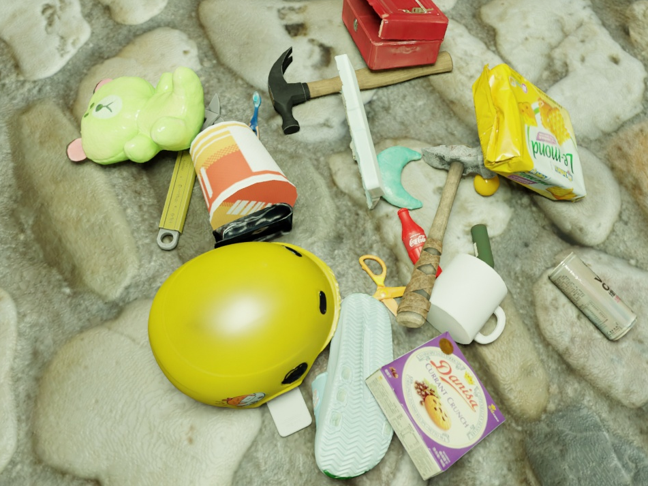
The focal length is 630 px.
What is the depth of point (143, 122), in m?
0.837
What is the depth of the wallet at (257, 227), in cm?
86.9
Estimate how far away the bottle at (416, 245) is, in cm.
92.3
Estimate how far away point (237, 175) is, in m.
0.822
